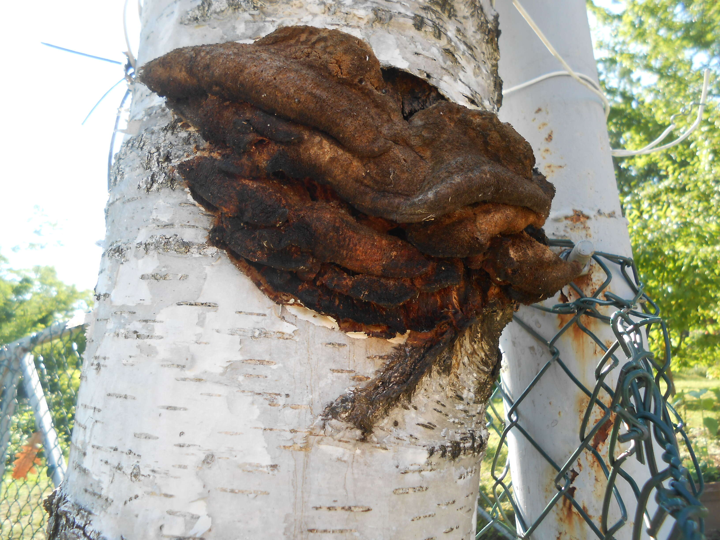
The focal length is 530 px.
Q1. Can you tell how far the reddish-brown fungus tissue is from the camera, in inches?
A1. 14.4 inches

Q2. Tell me which of the spot at pixel column 587, row 198 and the spot at pixel column 391, row 135 sits nearer to the lens.
A2. the spot at pixel column 391, row 135

Q3. What distance separates the spot at pixel column 201, row 336 from the camera, in inches?
A3. 14.3 inches

Q4. How far apart are the spot at pixel column 161, row 463 and the reddish-brown fungus tissue @ column 363, row 195 in real space, point to point, in inches?
A4. 8.8 inches

Q5. I want to know how far the spot at pixel column 161, row 463 is from the camera. Use inches.
A5. 13.7 inches

Q6. Length of the straight line joining the spot at pixel column 201, row 336 and the spot at pixel column 587, row 198, in inches?
A6. 15.8 inches

